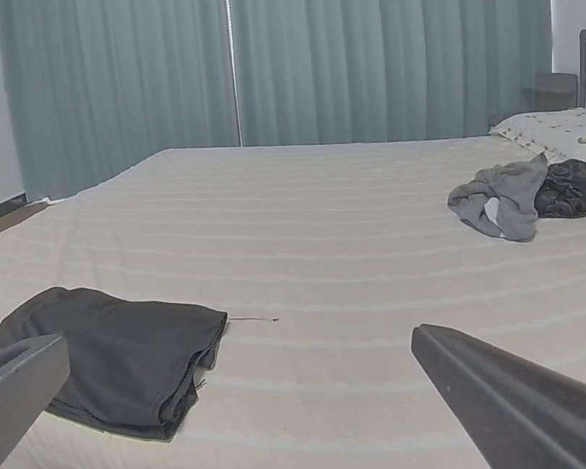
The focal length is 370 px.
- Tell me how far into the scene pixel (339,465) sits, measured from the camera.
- 34.1 cm
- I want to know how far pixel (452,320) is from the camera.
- 51.7 cm
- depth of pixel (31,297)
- 55.9 cm
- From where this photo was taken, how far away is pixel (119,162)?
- 213.0 cm
